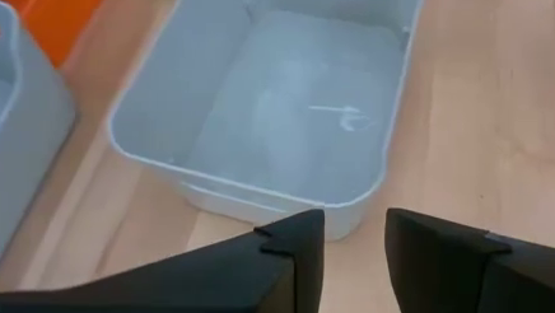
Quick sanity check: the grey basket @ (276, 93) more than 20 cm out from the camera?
yes
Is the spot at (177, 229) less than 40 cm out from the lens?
yes
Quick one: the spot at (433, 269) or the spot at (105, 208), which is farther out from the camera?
The spot at (105, 208).
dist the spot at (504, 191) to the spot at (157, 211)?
~22.6 cm
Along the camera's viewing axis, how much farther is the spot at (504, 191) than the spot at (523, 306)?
Something like 20.4 cm.
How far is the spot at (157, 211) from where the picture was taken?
Roughly 27.7 cm from the viewpoint.
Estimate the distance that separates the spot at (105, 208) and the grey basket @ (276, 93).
~14.2 cm
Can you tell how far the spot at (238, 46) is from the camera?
33.4 cm.
